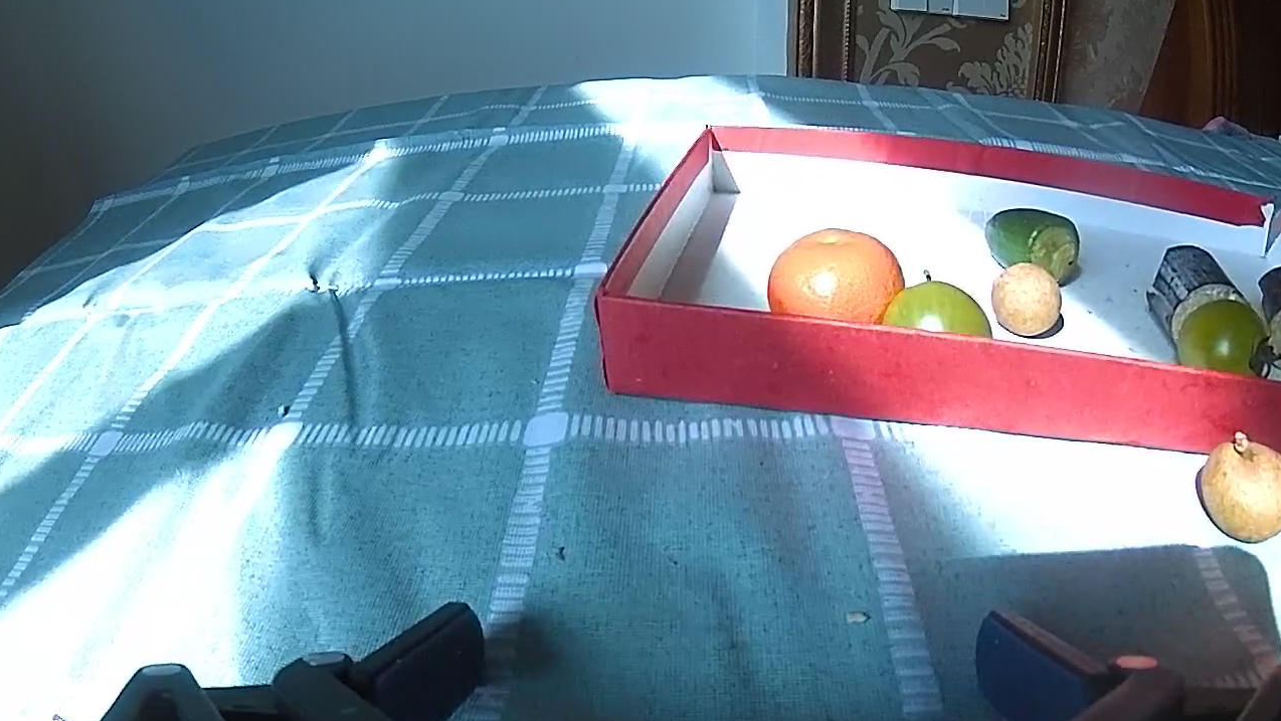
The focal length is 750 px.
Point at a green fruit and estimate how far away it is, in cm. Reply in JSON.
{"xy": [938, 308], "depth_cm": 20.6}
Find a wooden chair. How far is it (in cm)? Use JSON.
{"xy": [1275, 21], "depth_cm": 85.9}
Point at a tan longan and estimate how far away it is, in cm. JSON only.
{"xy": [1247, 489], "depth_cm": 16.5}
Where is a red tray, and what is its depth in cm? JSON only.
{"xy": [953, 388], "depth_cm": 20.1}
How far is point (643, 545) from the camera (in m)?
0.178
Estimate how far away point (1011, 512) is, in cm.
18.7
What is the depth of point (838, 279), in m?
0.221
